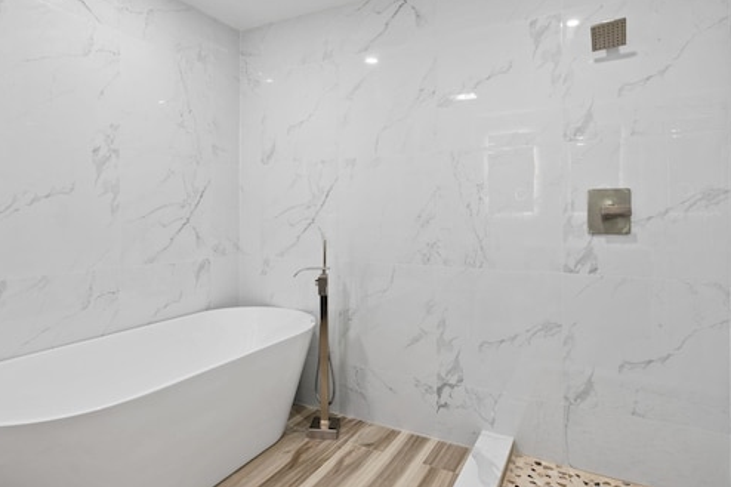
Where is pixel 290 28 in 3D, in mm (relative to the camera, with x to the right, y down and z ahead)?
(-505, -1445, 2787)

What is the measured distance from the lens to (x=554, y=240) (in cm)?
206

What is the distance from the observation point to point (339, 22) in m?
2.60

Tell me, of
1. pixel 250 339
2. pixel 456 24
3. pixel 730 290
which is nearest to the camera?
pixel 730 290

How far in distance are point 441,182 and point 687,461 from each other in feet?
5.48

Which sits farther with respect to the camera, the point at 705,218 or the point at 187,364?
the point at 187,364

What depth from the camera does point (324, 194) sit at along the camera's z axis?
2670 millimetres

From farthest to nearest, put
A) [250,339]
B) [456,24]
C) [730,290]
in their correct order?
[250,339], [456,24], [730,290]

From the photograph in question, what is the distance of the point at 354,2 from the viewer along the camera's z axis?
2.55m

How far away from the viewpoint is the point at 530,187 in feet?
6.90

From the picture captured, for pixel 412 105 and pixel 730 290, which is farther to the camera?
pixel 412 105

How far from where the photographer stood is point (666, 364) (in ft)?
6.14

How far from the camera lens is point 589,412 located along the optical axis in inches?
79.7

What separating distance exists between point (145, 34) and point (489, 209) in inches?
85.5

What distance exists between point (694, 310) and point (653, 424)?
0.54 meters

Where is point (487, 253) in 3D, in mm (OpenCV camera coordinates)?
(639, 52, 2217)

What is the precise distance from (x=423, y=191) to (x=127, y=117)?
5.56 ft

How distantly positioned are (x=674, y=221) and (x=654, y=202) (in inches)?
4.3

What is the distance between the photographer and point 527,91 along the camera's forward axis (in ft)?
6.89

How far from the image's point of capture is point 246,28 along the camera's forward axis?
2.96 meters

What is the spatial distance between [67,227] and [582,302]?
8.25 ft

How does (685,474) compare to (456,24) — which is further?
(456,24)

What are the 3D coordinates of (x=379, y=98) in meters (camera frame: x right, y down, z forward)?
(0.08, -0.86, 2.48)
